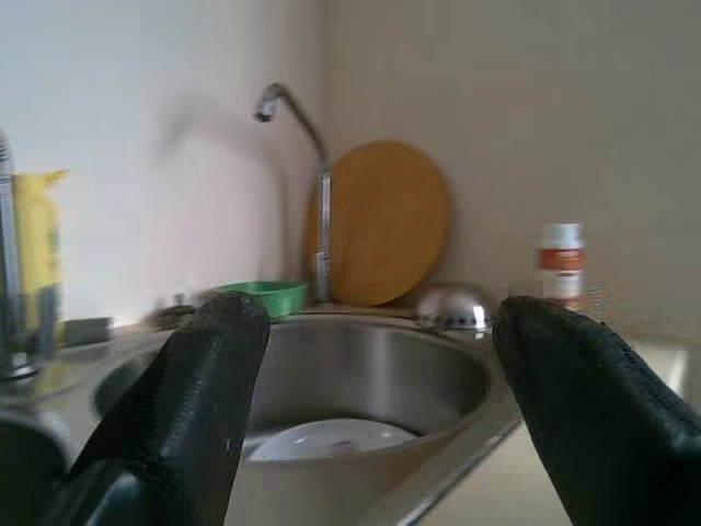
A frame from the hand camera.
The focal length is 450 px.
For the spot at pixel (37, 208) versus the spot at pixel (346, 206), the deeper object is the spot at pixel (346, 206).
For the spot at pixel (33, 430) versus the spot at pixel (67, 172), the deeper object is the spot at pixel (67, 172).
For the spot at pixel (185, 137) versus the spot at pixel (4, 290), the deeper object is the spot at pixel (185, 137).
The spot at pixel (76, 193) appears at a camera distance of 0.518 m.
